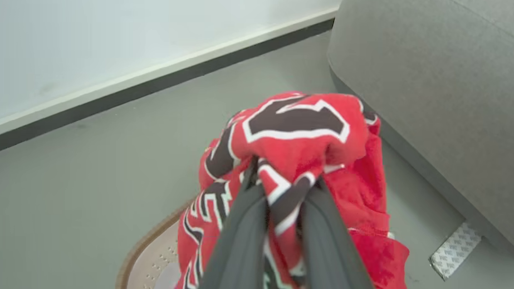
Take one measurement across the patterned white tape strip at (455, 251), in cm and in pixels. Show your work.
Physical size: about 4.5 cm
Endpoints: (445, 241), (464, 260)
Apparent size = sqrt((464 - 445)^2 + (260 - 241)^2) = 27 px
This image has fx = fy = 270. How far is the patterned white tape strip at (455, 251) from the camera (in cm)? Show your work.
Depth = focal length * physical size / apparent size = 270 * 4.5 / 27 = 45.0 cm
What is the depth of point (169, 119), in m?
0.613
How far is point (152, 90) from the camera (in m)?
0.648
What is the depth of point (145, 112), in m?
0.622
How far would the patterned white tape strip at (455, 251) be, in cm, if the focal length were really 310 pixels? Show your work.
Depth = focal length * physical size / apparent size = 310 * 4.5 / 27 = 51.7 cm
